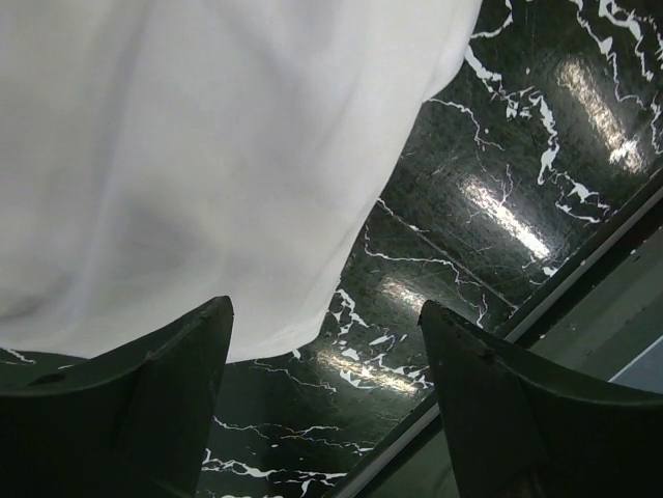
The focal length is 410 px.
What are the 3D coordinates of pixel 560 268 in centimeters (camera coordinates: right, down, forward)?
(15.5, 1.0, 27.2)

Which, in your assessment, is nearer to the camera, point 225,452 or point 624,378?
point 225,452

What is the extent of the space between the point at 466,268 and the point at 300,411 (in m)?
0.14

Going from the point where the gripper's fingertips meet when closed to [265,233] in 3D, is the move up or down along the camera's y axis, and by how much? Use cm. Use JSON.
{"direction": "up", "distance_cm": 2.7}

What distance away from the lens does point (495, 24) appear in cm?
17.5

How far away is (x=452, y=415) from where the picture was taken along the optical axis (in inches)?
4.51

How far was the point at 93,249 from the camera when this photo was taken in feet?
0.49

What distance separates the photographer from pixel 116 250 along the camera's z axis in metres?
0.15

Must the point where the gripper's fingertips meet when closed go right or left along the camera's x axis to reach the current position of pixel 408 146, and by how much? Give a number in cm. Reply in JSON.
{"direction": "right", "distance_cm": 3.8}

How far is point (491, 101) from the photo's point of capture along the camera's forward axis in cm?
19.4

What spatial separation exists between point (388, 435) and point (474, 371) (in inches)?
9.83

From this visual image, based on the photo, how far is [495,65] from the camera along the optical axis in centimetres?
18.5

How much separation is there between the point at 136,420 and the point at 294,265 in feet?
0.34

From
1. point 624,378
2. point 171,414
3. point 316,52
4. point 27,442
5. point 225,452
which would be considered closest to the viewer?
point 27,442

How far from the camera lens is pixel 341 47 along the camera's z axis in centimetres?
11.9

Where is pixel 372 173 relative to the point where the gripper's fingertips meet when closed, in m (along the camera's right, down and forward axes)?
(0.017, -0.050, 0.010)

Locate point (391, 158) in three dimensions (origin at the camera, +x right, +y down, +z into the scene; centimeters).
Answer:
(2.3, -3.8, 16.1)

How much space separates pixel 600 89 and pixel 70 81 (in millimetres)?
237

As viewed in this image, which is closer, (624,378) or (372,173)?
(372,173)

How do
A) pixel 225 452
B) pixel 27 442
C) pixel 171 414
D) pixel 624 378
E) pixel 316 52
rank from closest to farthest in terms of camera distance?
pixel 27 442
pixel 171 414
pixel 316 52
pixel 225 452
pixel 624 378

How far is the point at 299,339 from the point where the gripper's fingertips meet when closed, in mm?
71

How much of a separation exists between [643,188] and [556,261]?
0.227 ft

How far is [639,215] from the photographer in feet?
0.88

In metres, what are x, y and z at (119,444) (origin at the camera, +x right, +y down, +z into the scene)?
(-0.039, 0.035, 0.072)

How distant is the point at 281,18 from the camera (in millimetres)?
116

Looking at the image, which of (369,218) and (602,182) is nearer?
(369,218)

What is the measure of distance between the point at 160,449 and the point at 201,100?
9.9 centimetres
